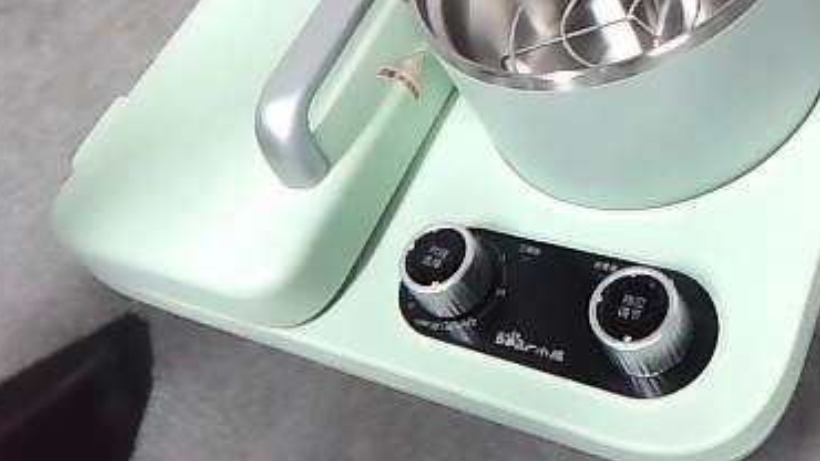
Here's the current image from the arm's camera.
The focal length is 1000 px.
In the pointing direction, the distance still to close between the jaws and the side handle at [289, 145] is 27.4 cm.
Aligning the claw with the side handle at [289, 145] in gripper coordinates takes 8.8 cm to the left and 9.3 cm down.
